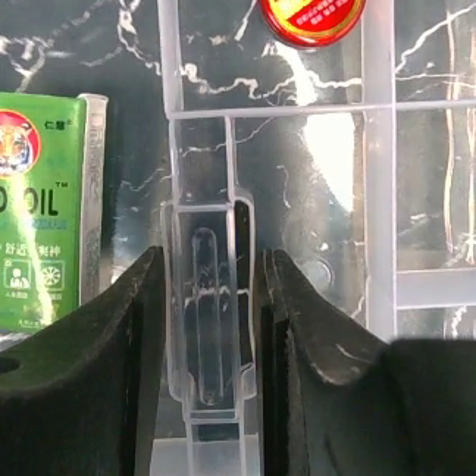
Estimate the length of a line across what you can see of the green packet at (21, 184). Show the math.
Real span ≈ 5.3 cm
Endpoints: (15, 329), (25, 94)
Apparent span = sqrt((25 - 15)^2 + (329 - 94)^2) = 235 px
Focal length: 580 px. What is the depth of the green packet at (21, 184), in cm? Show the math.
Distance from the camera = focal length * real span / apparent span = 580 * 5.3 / 235 = 13.1 cm
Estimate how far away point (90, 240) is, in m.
0.139
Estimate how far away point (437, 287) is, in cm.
16.3
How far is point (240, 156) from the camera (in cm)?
17.5
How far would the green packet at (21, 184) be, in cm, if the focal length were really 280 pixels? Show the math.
Distance from the camera = focal length * real span / apparent span = 280 * 5.3 / 235 = 6.3 cm
